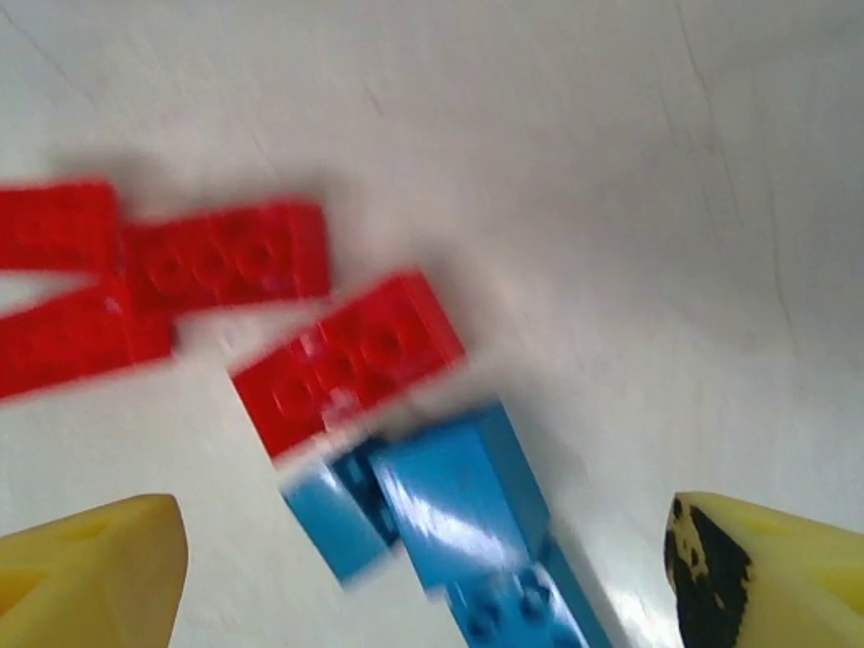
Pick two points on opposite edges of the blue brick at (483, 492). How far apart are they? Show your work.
Real size ≈ 4.1 cm
Opposite edges: (398, 529), (530, 473)
Apparent size = √((530 − 398)² + (529 − 473)²) = 143 px
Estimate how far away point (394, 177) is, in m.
0.201
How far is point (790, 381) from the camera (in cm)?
16.8
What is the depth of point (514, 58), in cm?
18.8
